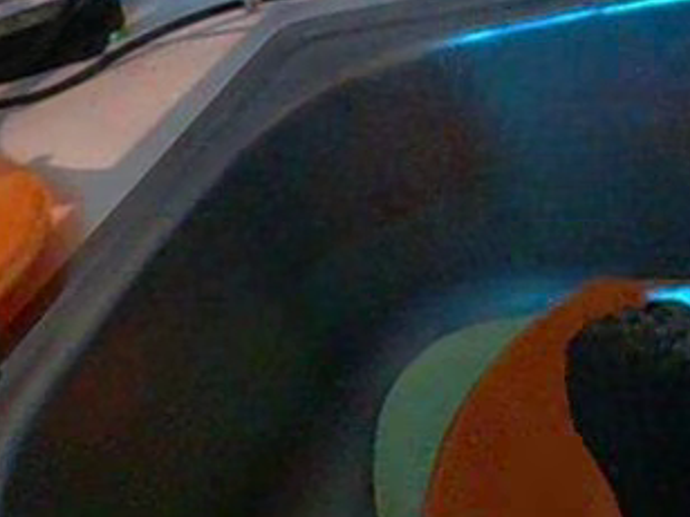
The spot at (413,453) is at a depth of 440 millimetres.
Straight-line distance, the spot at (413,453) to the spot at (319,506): 52 millimetres.
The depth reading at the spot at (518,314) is 487 millimetres.
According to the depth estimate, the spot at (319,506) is 428 millimetres from the camera.
